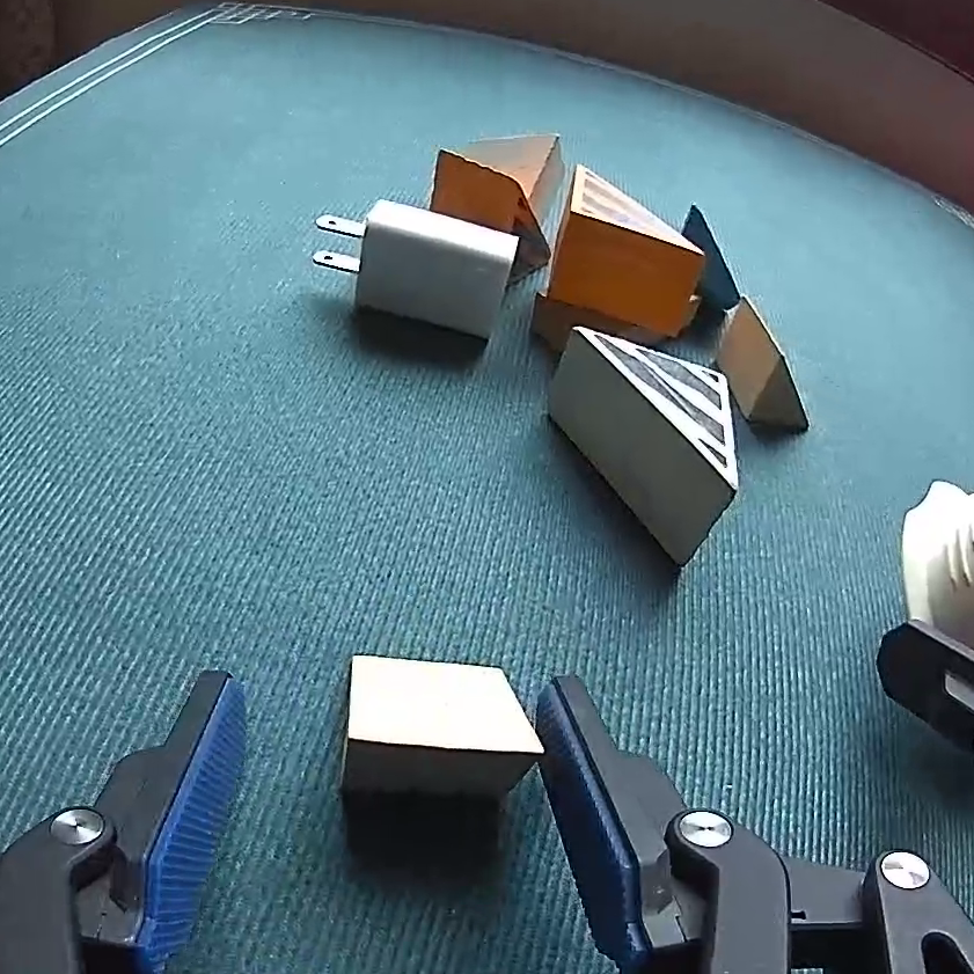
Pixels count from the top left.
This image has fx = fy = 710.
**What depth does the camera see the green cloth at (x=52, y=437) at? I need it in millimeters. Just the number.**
164

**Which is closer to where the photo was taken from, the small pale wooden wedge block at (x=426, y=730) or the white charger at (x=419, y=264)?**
small pale wooden wedge block

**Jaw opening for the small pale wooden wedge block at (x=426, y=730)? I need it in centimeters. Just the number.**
3.1

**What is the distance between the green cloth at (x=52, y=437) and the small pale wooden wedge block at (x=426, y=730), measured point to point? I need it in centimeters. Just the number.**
11.8

